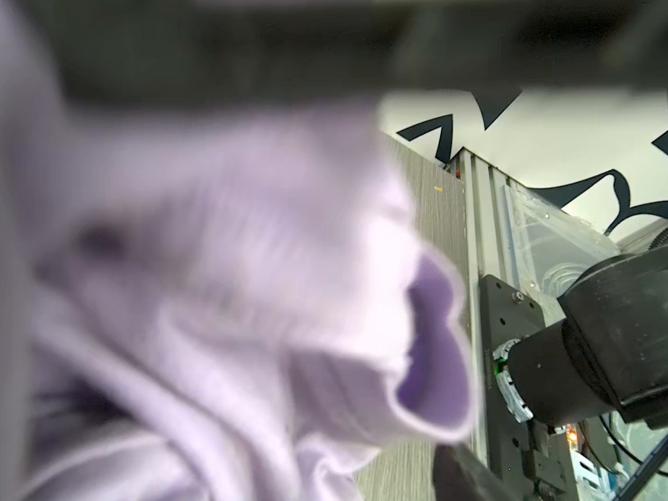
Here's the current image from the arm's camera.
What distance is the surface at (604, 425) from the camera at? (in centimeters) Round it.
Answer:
That's 37 cm.
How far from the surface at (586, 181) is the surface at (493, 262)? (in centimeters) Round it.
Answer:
Best guess: 23 cm.
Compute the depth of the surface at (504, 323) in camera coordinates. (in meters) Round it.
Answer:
Maybe 0.37 m.
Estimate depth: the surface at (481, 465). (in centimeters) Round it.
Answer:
That's 8 cm.
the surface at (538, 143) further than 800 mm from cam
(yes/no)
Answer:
no
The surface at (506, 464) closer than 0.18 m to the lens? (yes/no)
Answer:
no
